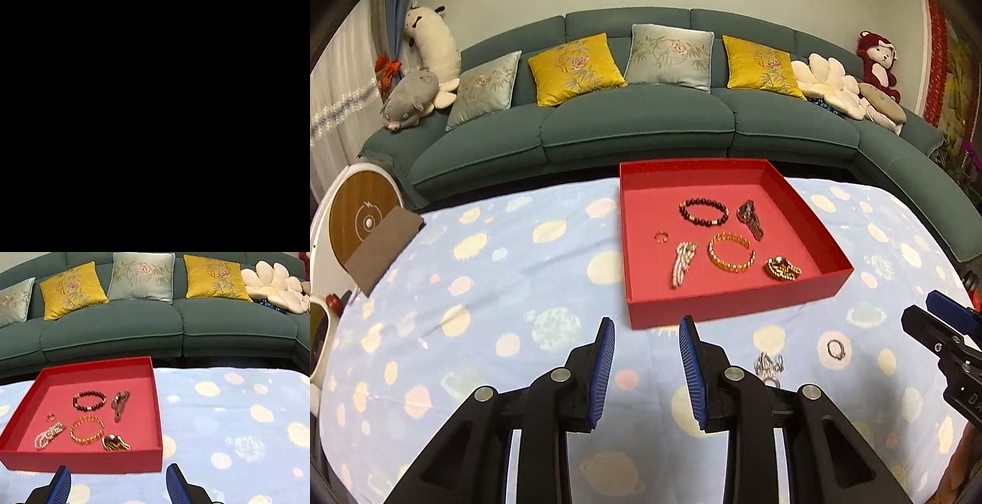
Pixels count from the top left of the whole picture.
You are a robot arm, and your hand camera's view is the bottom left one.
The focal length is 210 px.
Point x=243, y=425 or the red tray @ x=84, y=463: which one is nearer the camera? the red tray @ x=84, y=463
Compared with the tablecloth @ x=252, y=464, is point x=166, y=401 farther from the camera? yes
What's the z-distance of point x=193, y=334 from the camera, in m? I'd say 0.944 m.
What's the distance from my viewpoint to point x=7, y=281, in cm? 131.4 cm or so.
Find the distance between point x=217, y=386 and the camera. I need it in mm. Its depth is about 409 mm.
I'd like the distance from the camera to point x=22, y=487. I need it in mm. It's 212 mm away.
